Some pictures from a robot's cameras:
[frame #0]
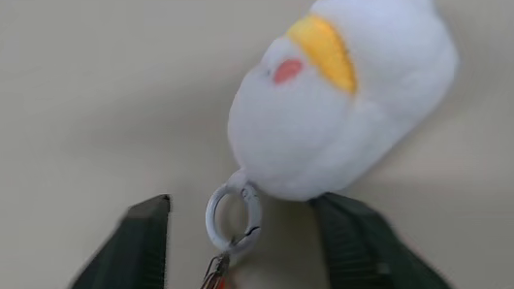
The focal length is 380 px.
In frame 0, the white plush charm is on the right.
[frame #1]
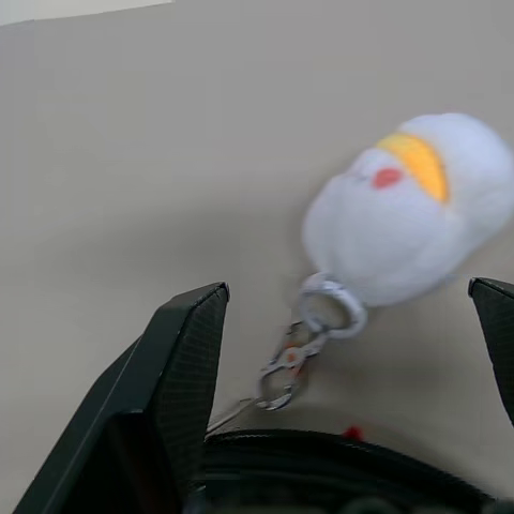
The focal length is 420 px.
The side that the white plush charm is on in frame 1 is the right.
